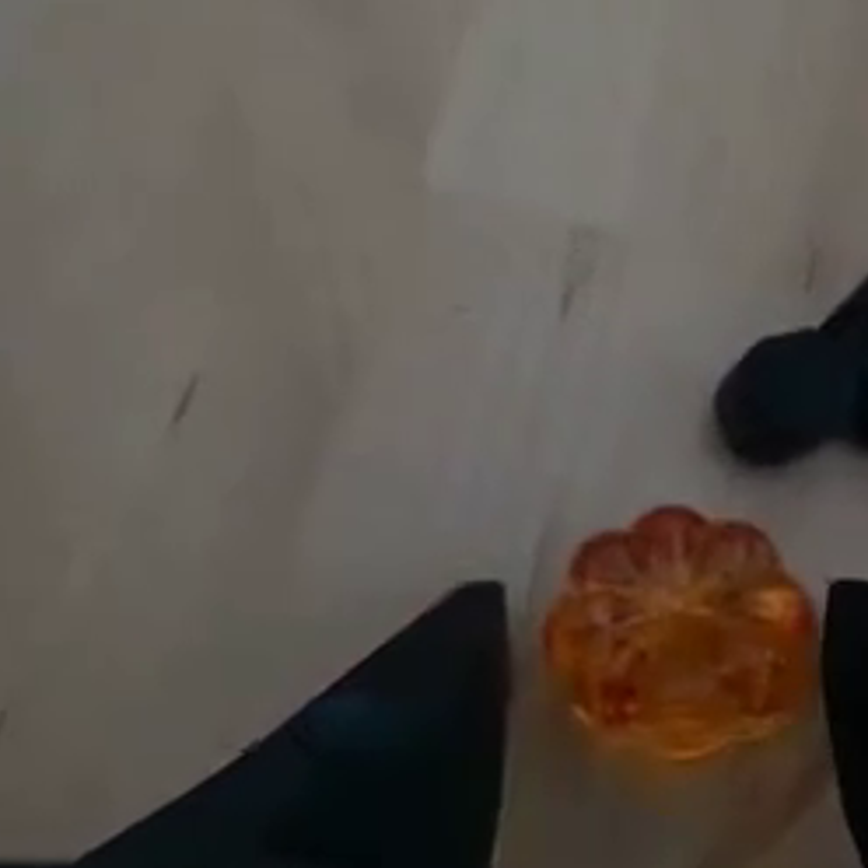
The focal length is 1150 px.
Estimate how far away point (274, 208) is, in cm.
11.5
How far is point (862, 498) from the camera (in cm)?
11.2
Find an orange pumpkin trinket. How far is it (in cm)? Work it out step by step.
Location: (677, 631)
Edge pixels: (554, 686), (801, 587)
Size in the image = sqrt((801 - 554)**2 + (686 - 587)**2) = 266 px
Real size ~ 2.3 cm
Distance from the camera = focal length * real size / size in the image = 1150 * 2.3 / 266 = 9.9 cm
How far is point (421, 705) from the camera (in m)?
0.080
